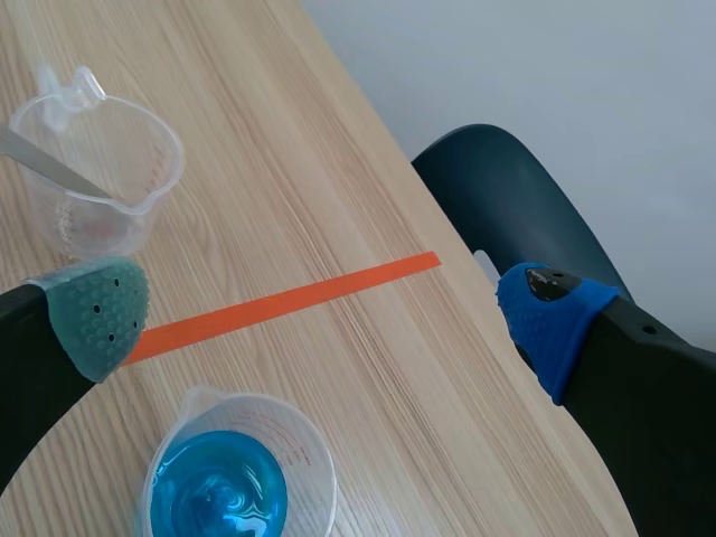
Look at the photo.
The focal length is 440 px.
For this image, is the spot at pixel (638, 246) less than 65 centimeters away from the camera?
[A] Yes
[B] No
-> B
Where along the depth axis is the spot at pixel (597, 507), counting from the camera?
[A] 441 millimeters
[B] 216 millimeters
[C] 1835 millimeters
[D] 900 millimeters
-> A
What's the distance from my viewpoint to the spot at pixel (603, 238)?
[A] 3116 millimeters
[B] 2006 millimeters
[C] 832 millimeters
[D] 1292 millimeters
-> D
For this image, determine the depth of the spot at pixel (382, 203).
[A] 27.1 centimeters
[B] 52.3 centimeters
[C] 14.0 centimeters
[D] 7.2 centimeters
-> B
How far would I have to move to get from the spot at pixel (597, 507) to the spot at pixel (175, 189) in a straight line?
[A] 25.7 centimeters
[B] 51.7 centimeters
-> B
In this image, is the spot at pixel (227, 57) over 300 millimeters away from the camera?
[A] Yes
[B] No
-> A
